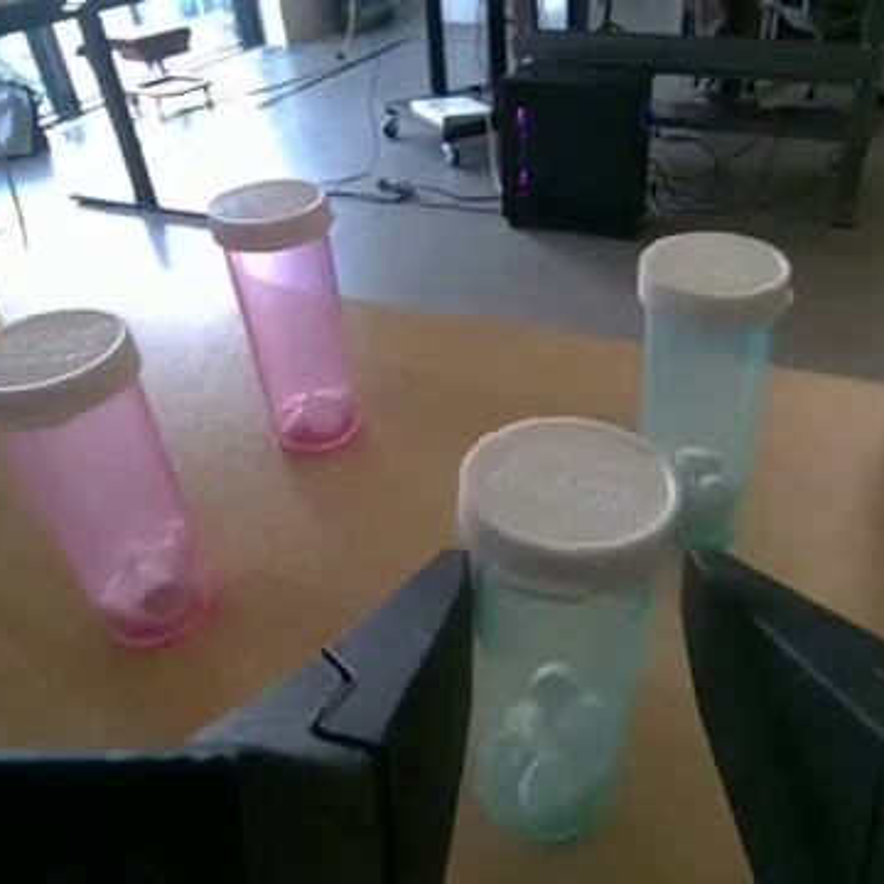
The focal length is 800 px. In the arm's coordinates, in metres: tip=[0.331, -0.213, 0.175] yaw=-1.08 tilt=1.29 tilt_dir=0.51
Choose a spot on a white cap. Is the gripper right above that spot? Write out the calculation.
White cap: pixel (568, 494)
Going straight down, the gripper lands at: (592, 580)
Gap right in the image ≈ -0.004 m
Gap up in the image ≈ -0.005 m (measured parallel to the ground, though from here the point appears above the landing spot)
Image right, in the arm's axes = (cos(yaw), sin(yaw)) = (cos(-1.08), sin(-1.08)) = (0.471, -0.882)
Image up, in the arm's axes = (-sin(yaw), cos(yaw)) = (0.882, 0.471)
Move = gap right * image right + gap up * image up = -0.004 * (0.471, -0.882) + (-0.005) * (0.882, 0.471) = (-0.006, 0.001) m
Target = tip + move = (0.331, -0.213) + (-0.006, 0.001) = (0.325, -0.212) m
Length of the move = sqrt((-0.006)^2 + 0.001^2) = 0.006 m
Lined up (within 0.02 m)? 0.006 < 0.02, so yes
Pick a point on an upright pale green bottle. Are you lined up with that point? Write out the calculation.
Upright pale green bottle: pixel (561, 651)
Going straight down, the gripper lands at: (592, 580)
Gap right in the image ≈ -0.006 m
Gap up in the image ≈ -0.013 m
Image right, in the arm's axes = (cos(yaw), sin(yaw)) = (cos(-1.08), sin(-1.08)) = (0.471, -0.882)
Image up, in the arm's axes = (-sin(yaw), cos(yaw)) = (0.882, 0.471)
Move = gap right * image right + gap up * image up = -0.006 * (0.471, -0.882) + (-0.013) * (0.882, 0.471) = (-0.014, -0.001) m
Target = tip + move = (0.331, -0.213) + (-0.014, -0.001) = (0.317, -0.214) m
Length of the move = sqrt((-0.014)^2 + (-0.001)^2) = 0.014 m
Lined up (within 0.02 m)? 0.014 < 0.02, so yes
